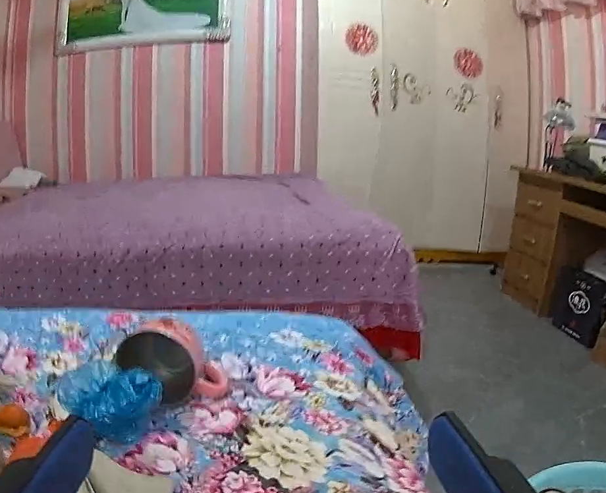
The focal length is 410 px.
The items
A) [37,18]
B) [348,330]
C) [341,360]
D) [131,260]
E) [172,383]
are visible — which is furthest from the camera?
[37,18]

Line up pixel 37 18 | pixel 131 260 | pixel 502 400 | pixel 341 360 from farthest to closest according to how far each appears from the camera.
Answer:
pixel 37 18, pixel 502 400, pixel 131 260, pixel 341 360

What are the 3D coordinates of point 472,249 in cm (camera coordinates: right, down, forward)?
(120.6, -0.5, 271.4)

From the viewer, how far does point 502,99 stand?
2507 millimetres

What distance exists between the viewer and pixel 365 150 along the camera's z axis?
2.439 metres

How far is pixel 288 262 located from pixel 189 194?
2.965ft

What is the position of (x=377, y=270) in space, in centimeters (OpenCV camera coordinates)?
(20.2, 6.3, 109.3)

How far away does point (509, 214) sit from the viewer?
2.693 metres

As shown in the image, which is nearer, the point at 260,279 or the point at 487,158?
the point at 260,279

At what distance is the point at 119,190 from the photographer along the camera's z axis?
2.025 metres

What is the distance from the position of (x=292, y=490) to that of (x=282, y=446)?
0.042 m

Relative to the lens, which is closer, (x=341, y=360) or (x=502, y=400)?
(x=341, y=360)

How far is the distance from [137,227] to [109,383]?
2.950 feet

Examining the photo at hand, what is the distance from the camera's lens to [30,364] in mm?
365

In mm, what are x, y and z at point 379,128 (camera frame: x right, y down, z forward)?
(478, -732, 2422)

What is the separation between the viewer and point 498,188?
8.643ft

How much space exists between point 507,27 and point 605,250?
69.36 inches

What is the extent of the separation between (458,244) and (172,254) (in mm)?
2199

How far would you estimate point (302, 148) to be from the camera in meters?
2.995

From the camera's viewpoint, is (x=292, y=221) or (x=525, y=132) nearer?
(x=292, y=221)

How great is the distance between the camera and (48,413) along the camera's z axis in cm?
30.2

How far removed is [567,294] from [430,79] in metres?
1.543

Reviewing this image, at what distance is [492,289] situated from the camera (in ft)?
7.369
